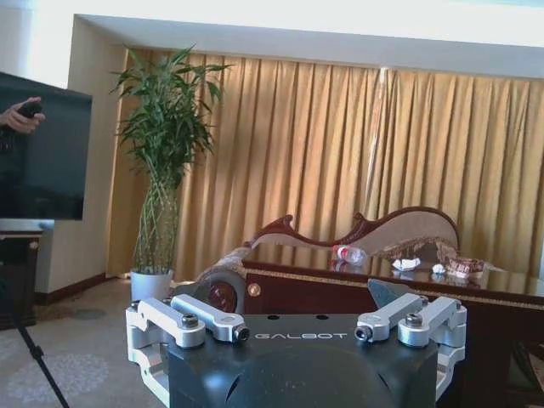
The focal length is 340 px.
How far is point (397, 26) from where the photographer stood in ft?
7.767

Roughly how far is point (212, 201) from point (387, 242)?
5.510 ft

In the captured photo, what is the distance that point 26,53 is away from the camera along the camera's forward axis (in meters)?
2.565

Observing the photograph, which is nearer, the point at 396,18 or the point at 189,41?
the point at 396,18

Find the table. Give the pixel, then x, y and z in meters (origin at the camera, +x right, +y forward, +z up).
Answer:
(314, 293), at (0.138, 1.119, -0.286)

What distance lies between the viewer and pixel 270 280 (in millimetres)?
1132

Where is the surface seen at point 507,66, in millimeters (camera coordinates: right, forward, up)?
(1935, 2744, 1169)

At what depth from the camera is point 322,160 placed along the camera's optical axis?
3255mm

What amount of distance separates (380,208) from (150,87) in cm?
227.2

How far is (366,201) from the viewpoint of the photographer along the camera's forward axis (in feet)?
10.577

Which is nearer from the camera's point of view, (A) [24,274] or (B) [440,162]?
(A) [24,274]

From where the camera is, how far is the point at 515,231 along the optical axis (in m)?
3.147

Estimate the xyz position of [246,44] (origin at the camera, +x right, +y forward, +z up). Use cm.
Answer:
(-23.3, 281.9, 138.4)

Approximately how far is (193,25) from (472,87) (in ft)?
8.476

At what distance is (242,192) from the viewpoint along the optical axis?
10.834 ft

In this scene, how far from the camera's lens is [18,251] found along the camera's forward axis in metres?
2.139

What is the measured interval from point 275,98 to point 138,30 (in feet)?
4.302

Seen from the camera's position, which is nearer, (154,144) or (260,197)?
(154,144)
